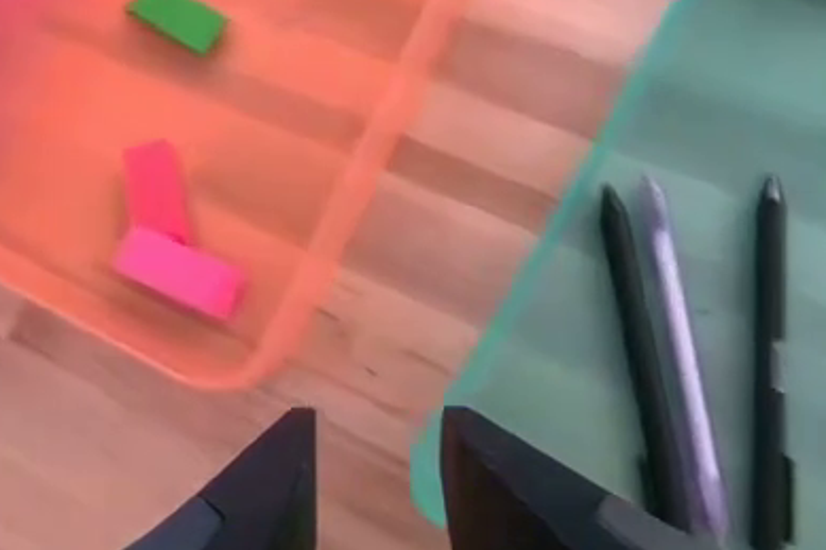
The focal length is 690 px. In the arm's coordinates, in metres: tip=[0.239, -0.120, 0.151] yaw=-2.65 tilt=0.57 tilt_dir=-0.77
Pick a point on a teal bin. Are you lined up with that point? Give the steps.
Teal bin: pixel (820, 32)
Where the gripper would land: (430, 442)
Offset right in the picture ≈ 0.157 m
Offset up in the picture ≈ 0.158 m
Picture right, in the arm's axes = (cos(yaw), sin(yaw)) = (cos(-2.65), sin(-2.65)) = (-0.882, -0.472)
Picture up, in the arm's axes = (-sin(yaw), cos(yaw)) = (0.472, -0.882)
Move = offset right · picture right + offset up · picture up = 0.157 · (-0.882, -0.472) + 0.158 · (0.472, -0.882) = (-0.064, -0.213) m
Goal = tip + move = (0.239, -0.120) + (-0.064, -0.213) = (0.175, -0.333) m
Length of the move = √((-0.064)² + (-0.213)²) = 0.222 m
Lined up (within 0.02 m)? 0.222 ≥ 0.02, so no
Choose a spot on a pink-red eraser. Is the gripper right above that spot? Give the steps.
Pink-red eraser: pixel (168, 266)
Where the gripper would land: (430, 442)
Offset right in the picture ≈ -0.103 m
Offset up in the picture ≈ 0.071 m
Picture right, in the arm's axes = (cos(yaw), sin(yaw)) = (cos(-2.65), sin(-2.65)) = (-0.882, -0.472)
Picture up, in the arm's axes = (-sin(yaw), cos(yaw)) = (0.472, -0.882)
Move = offset right · picture right + offset up · picture up = -0.103 · (-0.882, -0.472) + 0.071 · (0.472, -0.882) = (0.124, -0.014) m
Goal = tip + move = (0.239, -0.120) + (0.124, -0.014) = (0.363, -0.134) m
Length of the move = √(0.124² + (-0.014)²) = 0.125 m
Lined up (within 0.02 m)? 0.125 ≥ 0.02, so no
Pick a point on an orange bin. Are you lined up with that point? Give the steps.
Orange bin: pixel (22, 81)
Where the gripper would land: (430, 442)
Offset right in the picture ≈ -0.183 m
Offset up in the picture ≈ 0.166 m
Picture right, in the arm's axes = (cos(yaw), sin(yaw)) = (cos(-2.65), sin(-2.65)) = (-0.882, -0.472)
Picture up, in the arm's axes = (-sin(yaw), cos(yaw)) = (0.472, -0.882)
Move = offset right · picture right + offset up · picture up = -0.183 · (-0.882, -0.472) + 0.166 · (0.472, -0.882) = (0.240, -0.060) m
Goal = tip + move = (0.239, -0.120) + (0.240, -0.060) = (0.479, -0.180) m
Length of the move = √(0.240² + (-0.060)²) = 0.247 m
Lined up (within 0.02 m)? 0.247 ≥ 0.02, so no
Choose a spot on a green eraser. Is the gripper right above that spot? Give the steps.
Green eraser: pixel (164, 7)
Where the gripper would land: (430, 442)
Offset right in the picture ≈ -0.111 m
Offset up in the picture ≈ 0.192 m
Picture right, in the arm's axes = (cos(yaw), sin(yaw)) = (cos(-2.65), sin(-2.65)) = (-0.882, -0.472)
Picture up, in the arm's axes = (-sin(yaw), cos(yaw)) = (0.472, -0.882)
Move = offset right · picture right + offset up · picture up = -0.111 · (-0.882, -0.472) + 0.192 · (0.472, -0.882) = (0.189, -0.117) m
Goal = tip + move = (0.239, -0.120) + (0.189, -0.117) = (0.428, -0.237) m
Length of the move = √(0.189² + (-0.117)²) = 0.222 m
Lined up (within 0.02 m)? 0.222 ≥ 0.02, so no
